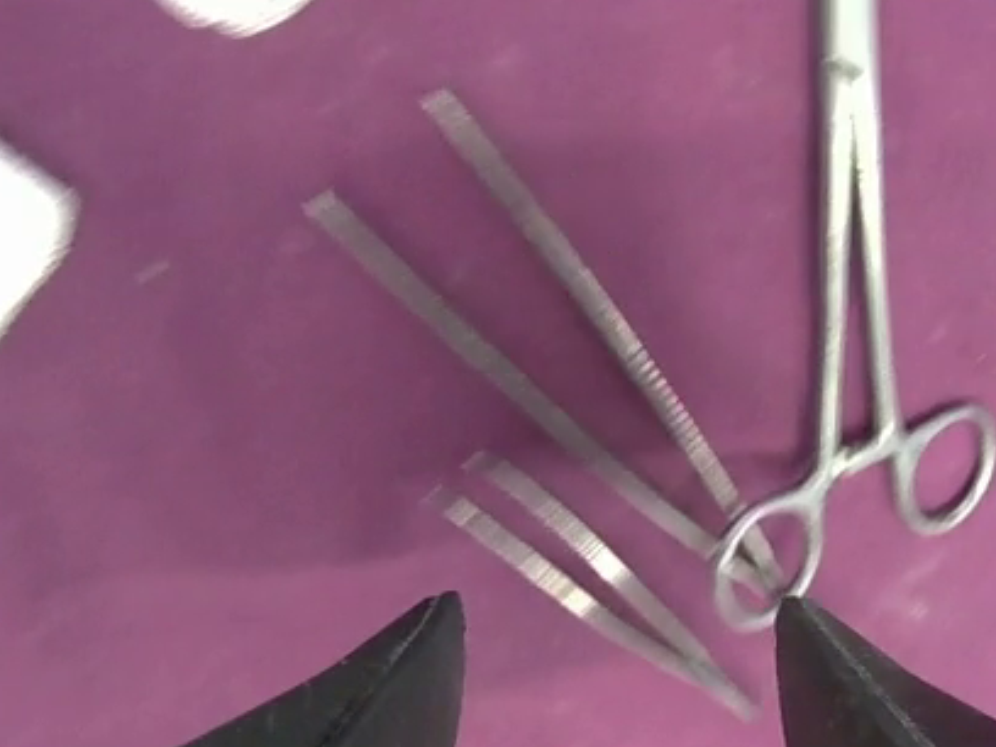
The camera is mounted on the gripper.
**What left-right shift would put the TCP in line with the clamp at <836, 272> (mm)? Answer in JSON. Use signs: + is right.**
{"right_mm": 36}

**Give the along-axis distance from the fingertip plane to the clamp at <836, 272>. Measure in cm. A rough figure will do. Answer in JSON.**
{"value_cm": 5}

